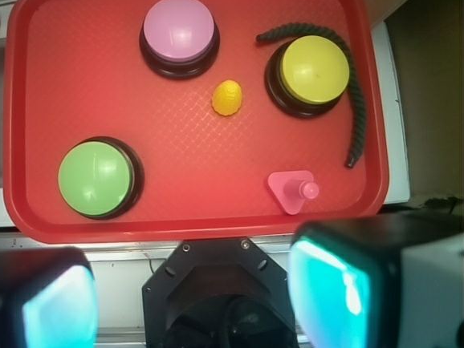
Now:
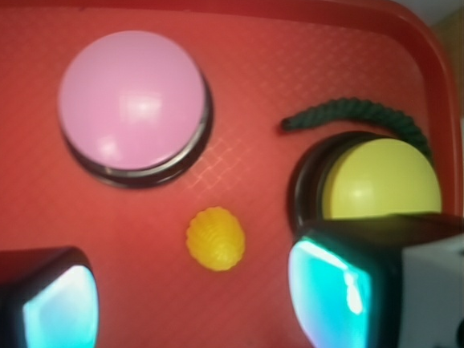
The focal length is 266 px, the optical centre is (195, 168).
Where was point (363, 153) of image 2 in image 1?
[297, 42]
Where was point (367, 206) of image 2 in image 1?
[301, 66]
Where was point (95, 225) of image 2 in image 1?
[161, 102]
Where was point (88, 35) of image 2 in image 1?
[146, 5]
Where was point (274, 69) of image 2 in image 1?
[251, 13]
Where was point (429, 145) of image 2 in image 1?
[351, 47]
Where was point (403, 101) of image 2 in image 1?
[330, 23]
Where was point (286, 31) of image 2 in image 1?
out of view
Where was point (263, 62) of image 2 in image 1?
[244, 9]
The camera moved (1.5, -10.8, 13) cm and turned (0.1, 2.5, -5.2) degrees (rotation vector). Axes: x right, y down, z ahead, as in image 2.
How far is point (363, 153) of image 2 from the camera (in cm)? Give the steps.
Same point in image 1: (297, 42)
Lens distortion: too large to triangulate
Depth ≈ 13.0 cm
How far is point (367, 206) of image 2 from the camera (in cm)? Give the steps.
Same point in image 1: (301, 66)
Lens distortion: too large to triangulate
Depth ≈ 12.6 cm
